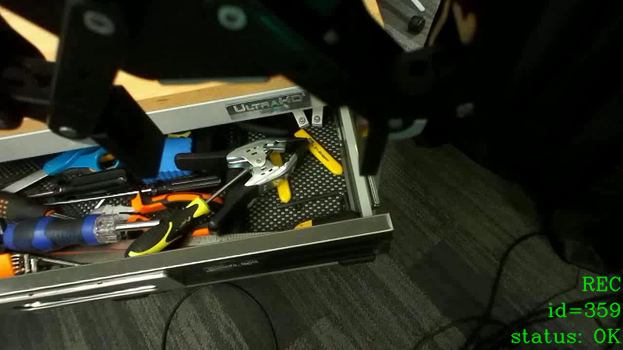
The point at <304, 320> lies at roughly ninety-seven centimetres from the camera.
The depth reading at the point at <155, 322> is ninety-nine centimetres.
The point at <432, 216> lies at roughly one hundred nine centimetres from the camera.
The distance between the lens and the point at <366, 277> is one hundred two centimetres.
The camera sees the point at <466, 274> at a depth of one hundred one centimetres.
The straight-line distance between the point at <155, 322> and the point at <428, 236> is eighty-two centimetres.
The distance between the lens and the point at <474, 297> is ninety-eight centimetres.
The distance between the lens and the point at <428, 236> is one hundred six centimetres.
